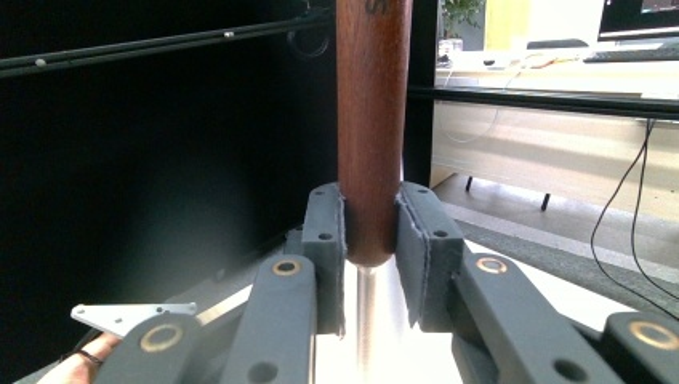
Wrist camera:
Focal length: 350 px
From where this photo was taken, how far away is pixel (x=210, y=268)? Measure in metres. 1.44 m
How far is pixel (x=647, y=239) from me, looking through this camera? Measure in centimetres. 144 cm
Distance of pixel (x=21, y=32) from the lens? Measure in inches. 36 in
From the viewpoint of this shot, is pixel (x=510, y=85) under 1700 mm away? yes
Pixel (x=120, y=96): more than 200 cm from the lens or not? no
